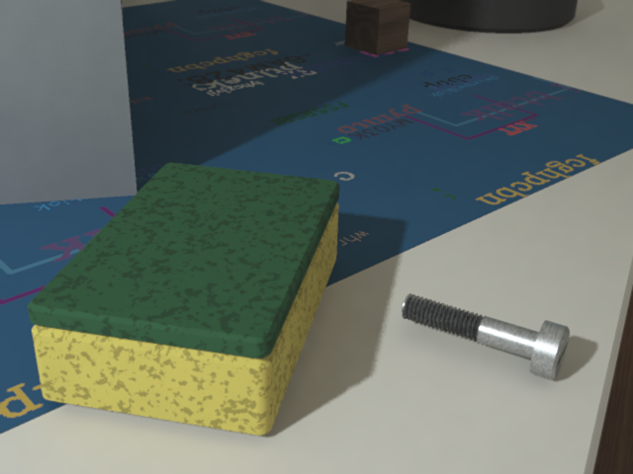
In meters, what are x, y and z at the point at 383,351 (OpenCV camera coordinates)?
(0.019, 0.033, 0.228)

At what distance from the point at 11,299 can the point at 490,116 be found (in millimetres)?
260

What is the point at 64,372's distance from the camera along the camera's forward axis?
0.196 meters

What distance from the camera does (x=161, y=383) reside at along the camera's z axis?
191 mm

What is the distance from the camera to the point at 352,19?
51.5 cm

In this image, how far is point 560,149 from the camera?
0.372 metres

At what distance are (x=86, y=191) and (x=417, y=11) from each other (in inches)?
14.03

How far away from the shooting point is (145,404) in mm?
196

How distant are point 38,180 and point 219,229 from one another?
0.111m

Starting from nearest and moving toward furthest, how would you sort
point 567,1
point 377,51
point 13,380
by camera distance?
1. point 13,380
2. point 377,51
3. point 567,1

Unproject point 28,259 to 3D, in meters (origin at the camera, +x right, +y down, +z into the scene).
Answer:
(-0.097, 0.007, 0.268)

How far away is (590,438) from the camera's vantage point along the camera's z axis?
19.8 cm

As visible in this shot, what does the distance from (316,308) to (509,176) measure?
0.460 feet

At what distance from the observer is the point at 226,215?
23.4cm

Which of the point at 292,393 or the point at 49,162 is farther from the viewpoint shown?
the point at 49,162

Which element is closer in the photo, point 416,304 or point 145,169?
point 416,304

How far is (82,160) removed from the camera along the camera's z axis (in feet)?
0.996
